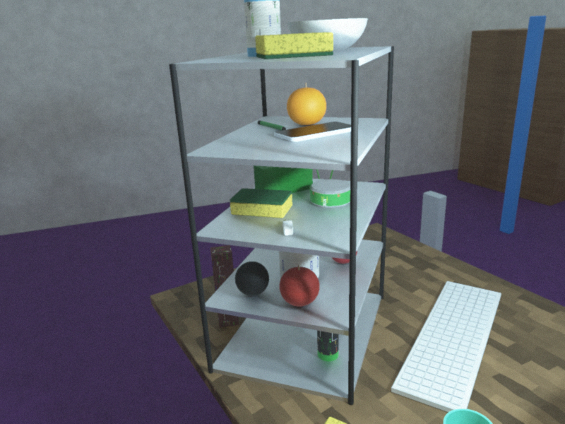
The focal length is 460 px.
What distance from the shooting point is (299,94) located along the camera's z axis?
36.56 inches

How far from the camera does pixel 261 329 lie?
3.442 feet

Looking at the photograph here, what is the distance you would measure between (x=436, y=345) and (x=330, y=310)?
27.1 cm

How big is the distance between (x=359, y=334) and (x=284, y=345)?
0.167 metres

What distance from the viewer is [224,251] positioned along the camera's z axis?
1.020 metres

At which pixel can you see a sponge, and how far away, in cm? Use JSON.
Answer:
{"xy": [261, 203], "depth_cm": 88.6}

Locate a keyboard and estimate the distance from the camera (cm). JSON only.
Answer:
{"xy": [449, 348], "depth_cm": 94.9}

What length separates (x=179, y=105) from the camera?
2.434 feet

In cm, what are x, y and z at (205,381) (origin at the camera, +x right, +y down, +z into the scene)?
(-15.8, 34.5, 94.6)

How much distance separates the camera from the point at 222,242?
81.4 cm

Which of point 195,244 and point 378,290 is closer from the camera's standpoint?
point 195,244

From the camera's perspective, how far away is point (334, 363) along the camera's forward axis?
0.933 m

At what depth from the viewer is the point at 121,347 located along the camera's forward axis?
2.003 m

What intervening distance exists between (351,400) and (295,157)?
450mm

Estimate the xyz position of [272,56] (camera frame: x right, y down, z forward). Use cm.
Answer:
(-1.5, -24.2, 72.5)

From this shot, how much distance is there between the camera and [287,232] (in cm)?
80.9

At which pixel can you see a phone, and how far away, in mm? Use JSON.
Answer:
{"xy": [313, 131], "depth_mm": 868}

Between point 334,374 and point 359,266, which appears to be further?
point 359,266

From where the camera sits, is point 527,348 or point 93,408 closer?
point 527,348

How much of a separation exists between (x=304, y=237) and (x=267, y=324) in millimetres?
349
